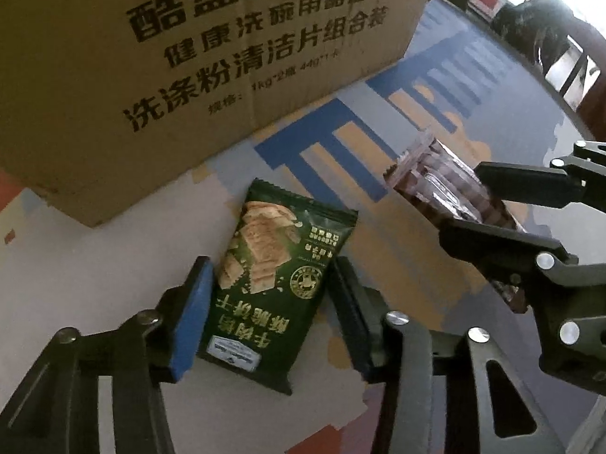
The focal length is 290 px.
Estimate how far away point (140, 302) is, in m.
0.122
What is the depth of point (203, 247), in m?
0.133
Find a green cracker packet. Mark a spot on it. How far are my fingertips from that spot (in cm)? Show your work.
Where the fingertips would meet: at (271, 265), depth: about 13.1 cm
Green cracker packet: at (286, 239), depth: about 12.3 cm
Ahead = object depth - fingertip depth = 12.3 - 13.1 = -0.8 cm
Right of the fingertips: about 0.7 cm
Down from the fingertips: about -1.4 cm
Distance = sqrt(ahead^2 + right^2 + down^2) = sqrt((-0.8)^2 + 0.7^2 + (-1.4)^2) = 1.8 cm
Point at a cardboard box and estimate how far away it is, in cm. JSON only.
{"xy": [102, 30], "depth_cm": 6.0}
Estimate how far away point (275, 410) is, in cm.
10.1
